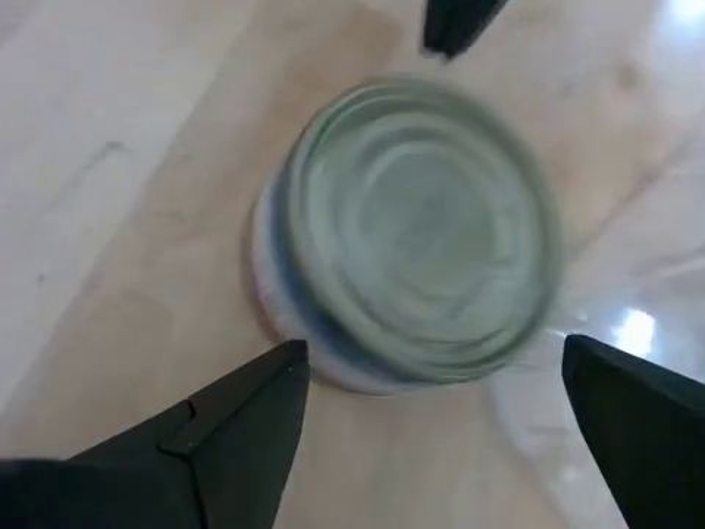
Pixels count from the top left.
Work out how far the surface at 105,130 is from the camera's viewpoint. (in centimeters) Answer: 13.5 centimeters
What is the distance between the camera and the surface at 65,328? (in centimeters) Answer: 12.1 centimeters
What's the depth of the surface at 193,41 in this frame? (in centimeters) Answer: 15.1 centimeters
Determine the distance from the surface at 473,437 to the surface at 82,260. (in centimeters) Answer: 12.6 centimeters
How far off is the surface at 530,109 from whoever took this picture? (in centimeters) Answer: 20.1 centimeters
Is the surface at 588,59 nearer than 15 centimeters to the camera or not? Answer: no
